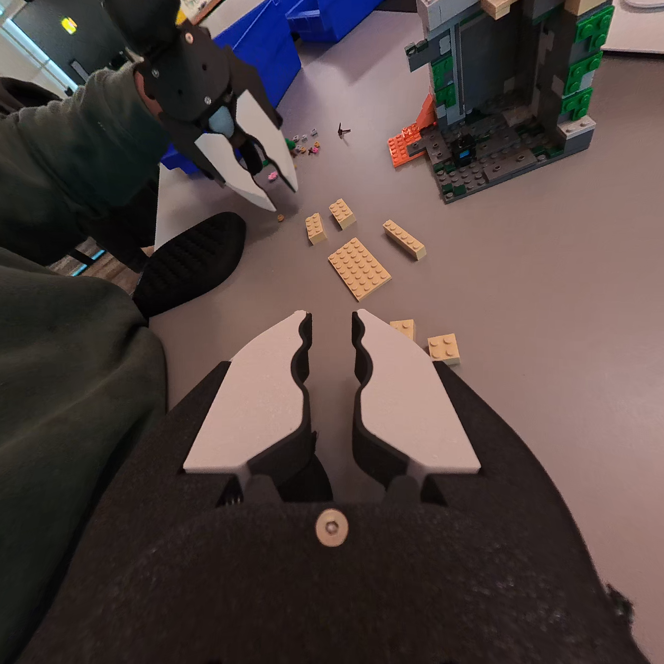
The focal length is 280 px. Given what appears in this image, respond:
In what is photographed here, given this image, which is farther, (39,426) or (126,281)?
(126,281)

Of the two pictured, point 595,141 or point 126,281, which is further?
point 126,281

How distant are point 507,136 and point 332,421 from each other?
0.865 ft

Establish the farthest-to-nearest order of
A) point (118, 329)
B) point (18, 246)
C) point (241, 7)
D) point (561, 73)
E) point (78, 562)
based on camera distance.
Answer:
point (241, 7)
point (18, 246)
point (118, 329)
point (561, 73)
point (78, 562)

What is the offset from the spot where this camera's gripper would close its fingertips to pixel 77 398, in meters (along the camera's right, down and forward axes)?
(-0.204, 0.062, 0.079)

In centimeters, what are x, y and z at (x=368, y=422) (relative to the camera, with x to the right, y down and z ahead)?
(1.0, 2.4, 7.3)

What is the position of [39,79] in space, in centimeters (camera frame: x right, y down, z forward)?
(-427.2, -369.2, 406.5)

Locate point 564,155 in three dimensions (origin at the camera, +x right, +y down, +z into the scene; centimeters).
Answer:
(16.7, -12.7, 20.1)

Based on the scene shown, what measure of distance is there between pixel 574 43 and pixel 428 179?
0.363 feet

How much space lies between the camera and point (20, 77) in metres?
4.03

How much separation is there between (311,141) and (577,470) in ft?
1.48

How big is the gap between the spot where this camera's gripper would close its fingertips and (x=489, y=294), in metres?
0.11

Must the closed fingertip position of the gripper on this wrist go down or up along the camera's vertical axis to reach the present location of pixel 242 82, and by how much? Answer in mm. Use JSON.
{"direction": "up", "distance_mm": 219}

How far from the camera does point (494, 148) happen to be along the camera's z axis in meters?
0.23

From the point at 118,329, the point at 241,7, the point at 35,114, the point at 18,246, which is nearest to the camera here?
the point at 118,329

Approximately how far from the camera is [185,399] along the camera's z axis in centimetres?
8.0

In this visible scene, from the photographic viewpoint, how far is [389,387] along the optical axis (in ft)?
0.28

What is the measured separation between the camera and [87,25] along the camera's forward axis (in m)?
3.72

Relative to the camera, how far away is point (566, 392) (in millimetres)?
140

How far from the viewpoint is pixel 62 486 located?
189 millimetres

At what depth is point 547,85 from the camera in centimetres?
19.7

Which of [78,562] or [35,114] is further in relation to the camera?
[35,114]

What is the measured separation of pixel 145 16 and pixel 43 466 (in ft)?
0.96

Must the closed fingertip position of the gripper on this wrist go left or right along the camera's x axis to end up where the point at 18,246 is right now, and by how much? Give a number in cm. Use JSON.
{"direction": "left", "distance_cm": 40.1}

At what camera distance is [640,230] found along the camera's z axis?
15.9 cm

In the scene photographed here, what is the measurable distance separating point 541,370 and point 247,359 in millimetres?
152

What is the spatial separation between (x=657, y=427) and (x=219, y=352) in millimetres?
296
